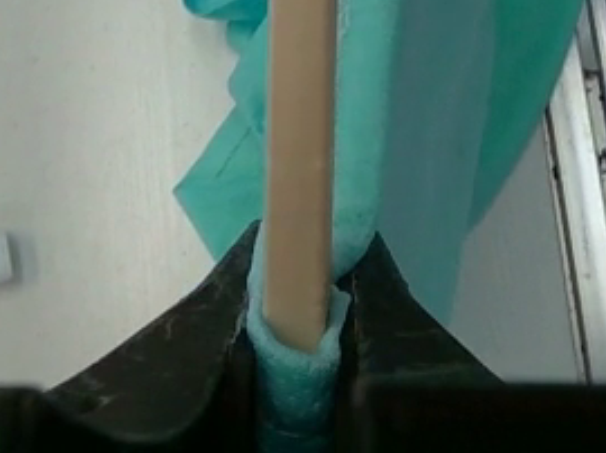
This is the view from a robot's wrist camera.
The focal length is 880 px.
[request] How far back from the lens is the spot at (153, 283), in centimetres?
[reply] Maybe 48.9 cm.
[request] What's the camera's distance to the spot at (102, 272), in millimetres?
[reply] About 498 mm.
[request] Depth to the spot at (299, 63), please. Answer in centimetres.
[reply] I'd estimate 9.1 cm.
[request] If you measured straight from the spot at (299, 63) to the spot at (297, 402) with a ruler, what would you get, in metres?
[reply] roughly 0.036 m
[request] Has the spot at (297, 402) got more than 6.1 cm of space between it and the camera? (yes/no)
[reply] Yes.
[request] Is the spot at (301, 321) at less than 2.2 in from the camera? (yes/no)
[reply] No.
